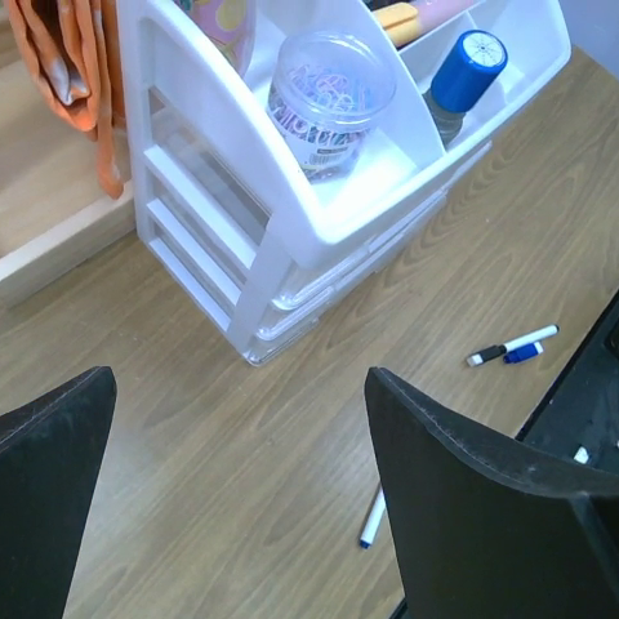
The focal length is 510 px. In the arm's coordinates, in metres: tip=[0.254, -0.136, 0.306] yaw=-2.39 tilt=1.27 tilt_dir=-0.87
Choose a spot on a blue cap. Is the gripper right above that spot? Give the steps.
Blue cap: at (476, 61)
Where the gripper would land: (195, 471)
Error right in the picture ≈ 0.117 m
Error up in the picture ≈ 0.169 m
Picture right, in the arm's axes = (cos(yaw), sin(yaw)) = (cos(-2.39), sin(-2.39)) = (-0.731, -0.683)
Picture up, in the arm's axes = (-sin(yaw), cos(yaw)) = (0.683, -0.731)
Move = error right × picture right + error up × picture up = 0.117 × (-0.731, -0.683) + 0.169 × (0.683, -0.731) = (0.030, -0.203) m
New position = tip + move = (0.254, -0.136) + (0.030, -0.203) = (0.284, -0.339) m
Distance to move = √(0.030² + (-0.203)²) = 0.205 m
Lined up (within 0.02 m)? 0.205 ≥ 0.02, so no
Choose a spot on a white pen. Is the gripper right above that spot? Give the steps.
White pen: at (490, 353)
Where the gripper would land: (195, 471)
Error right in the picture ≈ 0.277 m
Error up in the picture ≈ 0.111 m
Picture right, in the arm's axes = (cos(yaw), sin(yaw)) = (cos(-2.39), sin(-2.39)) = (-0.731, -0.683)
Picture up, in the arm's axes = (-sin(yaw), cos(yaw)) = (0.683, -0.731)
Move = error right × picture right + error up × picture up = 0.277 × (-0.731, -0.683) + 0.111 × (0.683, -0.731) = (-0.127, -0.270) m
New position = tip + move = (0.254, -0.136) + (-0.127, -0.270) = (0.127, -0.406) m
Distance to move = √((-0.127)² + (-0.270)²) = 0.298 m
Lined up (within 0.02 m)? 0.298 ≥ 0.02, so no
